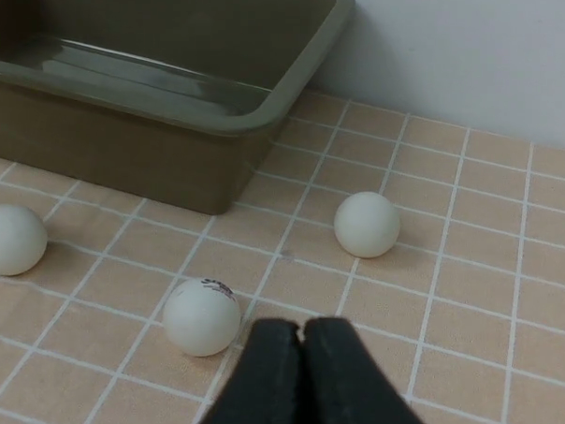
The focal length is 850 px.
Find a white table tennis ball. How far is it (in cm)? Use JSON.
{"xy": [365, 217], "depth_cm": 50.6}
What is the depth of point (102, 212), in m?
0.540
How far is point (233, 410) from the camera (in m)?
0.089
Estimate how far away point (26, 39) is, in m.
0.717
